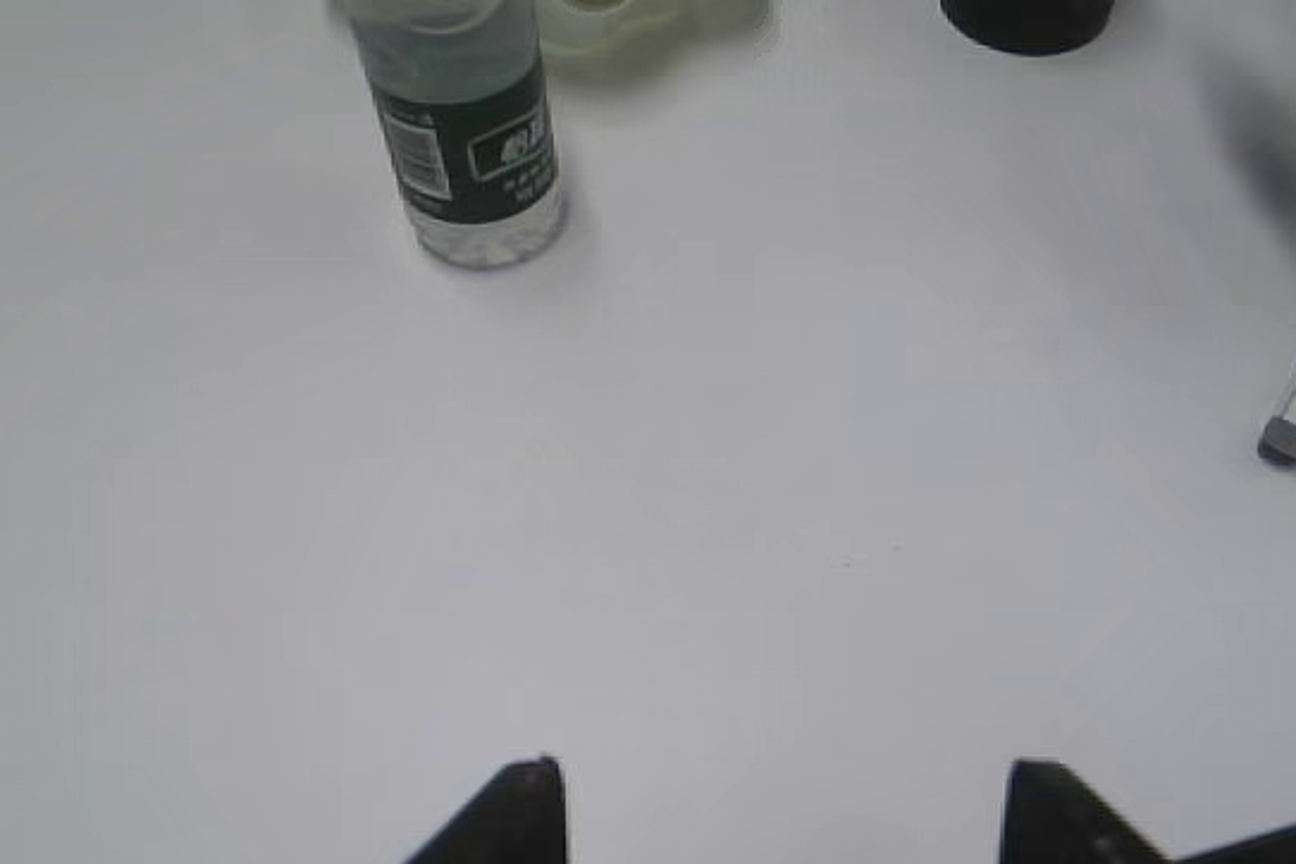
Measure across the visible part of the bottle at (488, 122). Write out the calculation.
Physical size ≈ 5.3 cm
Opposite edges: (387, 138), (548, 114)
Size in pixels = √((548 - 387)² + (138 - 114)²) = 163 px
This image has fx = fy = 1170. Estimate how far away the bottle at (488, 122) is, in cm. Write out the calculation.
Depth = focal length × physical size / size in pixels = 1170 × 5.3 / 163 = 38.0 cm
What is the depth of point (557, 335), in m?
0.42
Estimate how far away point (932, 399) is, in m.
0.41
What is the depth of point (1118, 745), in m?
0.35
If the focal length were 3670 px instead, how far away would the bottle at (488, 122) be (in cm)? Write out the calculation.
Depth = focal length × physical size / size in pixels = 3670 × 5.3 / 163 = 119.3 cm
